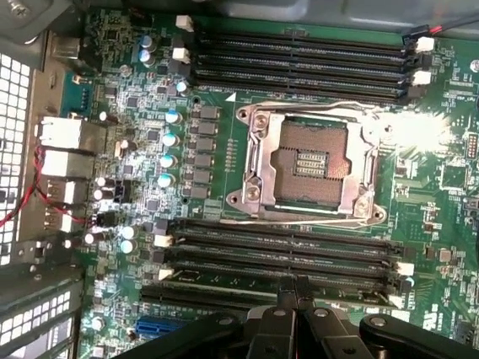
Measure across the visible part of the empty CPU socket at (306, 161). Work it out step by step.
Physical size ≈ 8.3 cm
Edges: (245, 158), (375, 165)
Size in the image = √((375 - 245)² + (165 - 158)²) = 130 px
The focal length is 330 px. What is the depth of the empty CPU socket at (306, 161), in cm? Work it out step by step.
Depth = focal length × physical size / size in the image = 330 × 8.3 / 130 = 21.1 cm
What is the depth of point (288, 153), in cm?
21.3
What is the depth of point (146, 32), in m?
0.221
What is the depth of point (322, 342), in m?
0.089
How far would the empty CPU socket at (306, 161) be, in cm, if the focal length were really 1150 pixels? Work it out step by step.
Depth = focal length × physical size / size in the image = 1150 × 8.3 / 130 = 73.4 cm
